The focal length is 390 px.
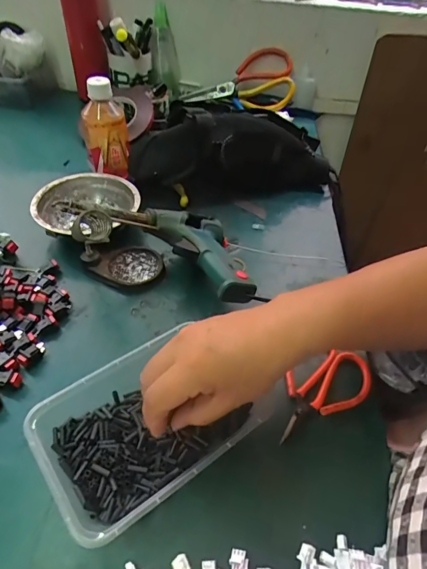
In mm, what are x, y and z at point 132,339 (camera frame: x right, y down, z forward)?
(-82, 55, 392)

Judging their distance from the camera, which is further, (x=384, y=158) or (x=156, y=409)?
(x=384, y=158)

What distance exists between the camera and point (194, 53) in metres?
0.851

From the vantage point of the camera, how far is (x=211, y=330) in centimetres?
26.7

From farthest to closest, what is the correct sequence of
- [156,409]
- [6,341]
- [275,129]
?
[275,129] > [6,341] > [156,409]

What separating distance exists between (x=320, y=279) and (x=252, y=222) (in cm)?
11.9

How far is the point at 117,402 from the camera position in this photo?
33.4cm

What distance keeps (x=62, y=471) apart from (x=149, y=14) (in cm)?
70.9

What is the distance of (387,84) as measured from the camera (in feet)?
1.878

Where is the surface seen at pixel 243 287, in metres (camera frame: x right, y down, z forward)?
(0.029, 0.003, 0.378)

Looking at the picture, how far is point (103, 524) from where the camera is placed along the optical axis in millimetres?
266

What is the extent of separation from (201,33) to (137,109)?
0.279m

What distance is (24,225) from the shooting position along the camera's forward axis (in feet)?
1.649

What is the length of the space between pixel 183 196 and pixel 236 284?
0.682 feet

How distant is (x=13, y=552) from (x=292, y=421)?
22.4 centimetres

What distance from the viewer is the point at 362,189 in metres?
0.820

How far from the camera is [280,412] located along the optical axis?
0.351 meters

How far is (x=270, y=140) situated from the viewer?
0.521 meters

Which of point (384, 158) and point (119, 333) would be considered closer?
point (119, 333)

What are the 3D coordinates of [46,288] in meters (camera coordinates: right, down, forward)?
(-0.178, 0.004, 0.417)

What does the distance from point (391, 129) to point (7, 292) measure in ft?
2.153

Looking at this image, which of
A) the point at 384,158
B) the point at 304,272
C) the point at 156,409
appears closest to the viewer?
the point at 156,409

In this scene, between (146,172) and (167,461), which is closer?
(167,461)
